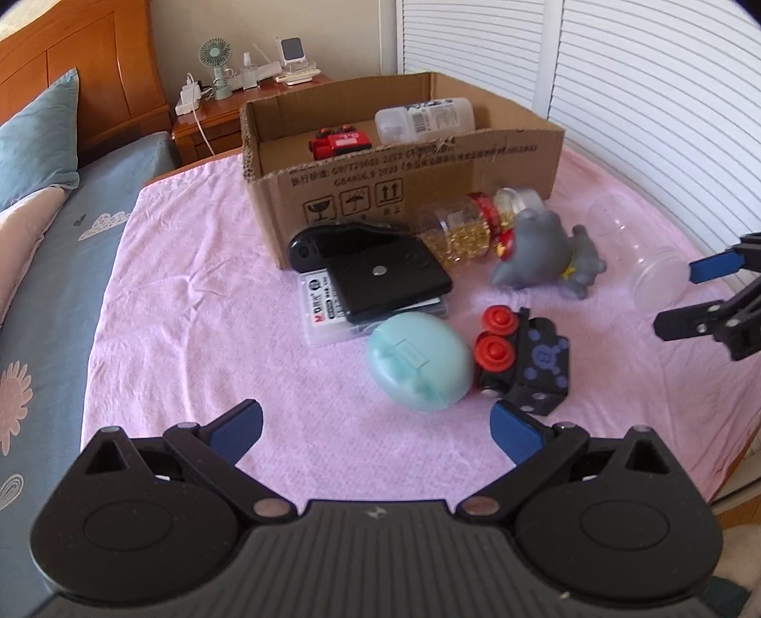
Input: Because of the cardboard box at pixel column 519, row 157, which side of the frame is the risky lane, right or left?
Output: right
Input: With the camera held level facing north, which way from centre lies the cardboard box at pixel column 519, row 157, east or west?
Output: east
